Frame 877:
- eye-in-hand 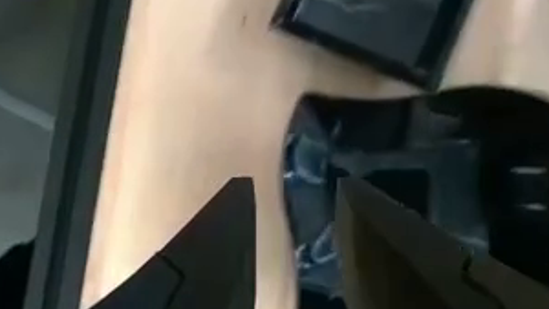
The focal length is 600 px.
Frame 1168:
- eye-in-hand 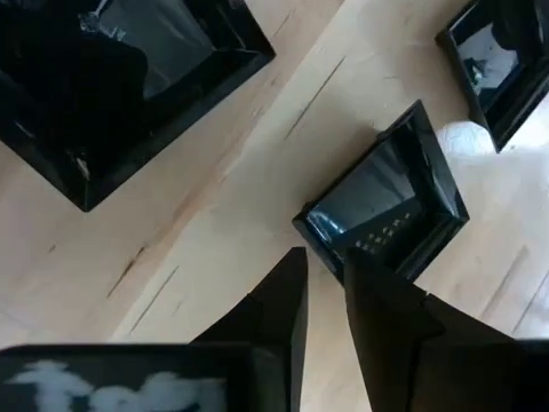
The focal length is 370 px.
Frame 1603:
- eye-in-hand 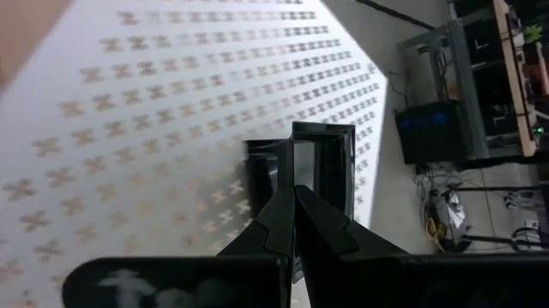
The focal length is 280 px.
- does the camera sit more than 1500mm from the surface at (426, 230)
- yep
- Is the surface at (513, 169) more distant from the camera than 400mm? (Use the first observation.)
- nope
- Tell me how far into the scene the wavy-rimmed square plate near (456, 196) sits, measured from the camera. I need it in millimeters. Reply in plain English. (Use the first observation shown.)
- From the lens, the wavy-rimmed square plate near (456, 196) is about 209mm away.
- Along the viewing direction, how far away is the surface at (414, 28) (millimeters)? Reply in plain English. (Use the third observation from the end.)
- The distance between the lens and the surface at (414, 28) is 212mm.
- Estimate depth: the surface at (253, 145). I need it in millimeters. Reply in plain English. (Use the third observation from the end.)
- Relative to the camera, the surface at (253, 145) sits at a depth of 219mm.
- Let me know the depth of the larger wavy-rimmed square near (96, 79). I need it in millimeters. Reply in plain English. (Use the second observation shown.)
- The larger wavy-rimmed square near (96, 79) has a depth from the camera of 93mm.
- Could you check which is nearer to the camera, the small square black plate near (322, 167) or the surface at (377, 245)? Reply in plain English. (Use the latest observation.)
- Between the small square black plate near (322, 167) and the surface at (377, 245), the one more in the foreground is the surface at (377, 245).
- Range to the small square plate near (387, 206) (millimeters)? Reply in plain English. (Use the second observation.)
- The distance between the lens and the small square plate near (387, 206) is 147mm.
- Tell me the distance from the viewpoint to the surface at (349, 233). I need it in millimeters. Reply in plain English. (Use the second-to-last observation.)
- The surface at (349, 233) sits 142mm from the camera.
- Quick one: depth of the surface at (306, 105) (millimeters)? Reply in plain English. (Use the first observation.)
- Measured from the camera, the surface at (306, 105) is 210mm away.
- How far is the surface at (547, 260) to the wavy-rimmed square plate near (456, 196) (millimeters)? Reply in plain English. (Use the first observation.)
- A string stretched from the surface at (547, 260) to the wavy-rimmed square plate near (456, 196) would measure 35mm.
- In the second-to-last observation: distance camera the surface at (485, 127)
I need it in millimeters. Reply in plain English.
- The distance from the camera to the surface at (485, 127) is 146mm.
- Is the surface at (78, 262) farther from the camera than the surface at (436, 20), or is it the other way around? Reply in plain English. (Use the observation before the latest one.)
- Between the surface at (78, 262) and the surface at (436, 20), the object deeper in the scene is the surface at (436, 20).
